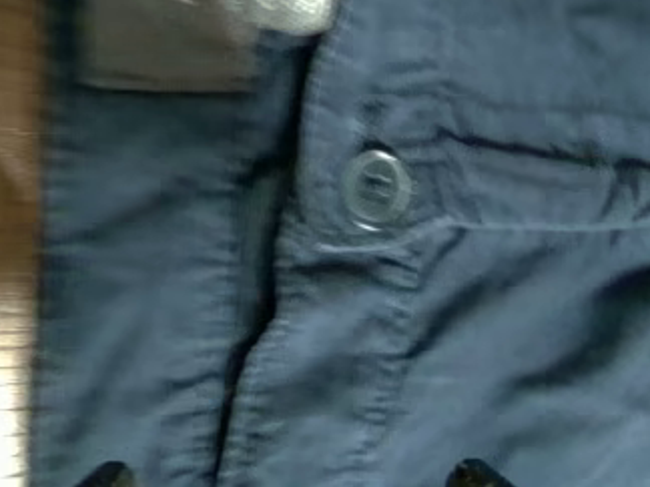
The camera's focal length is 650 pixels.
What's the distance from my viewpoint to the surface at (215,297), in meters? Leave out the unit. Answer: 0.138
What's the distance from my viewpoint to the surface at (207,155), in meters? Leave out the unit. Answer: 0.132
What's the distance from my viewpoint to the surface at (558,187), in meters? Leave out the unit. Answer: 0.196
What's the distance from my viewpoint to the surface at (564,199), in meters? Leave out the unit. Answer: 0.197
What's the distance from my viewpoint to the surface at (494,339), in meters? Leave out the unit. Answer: 0.192
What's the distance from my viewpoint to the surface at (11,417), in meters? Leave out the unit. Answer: 0.118
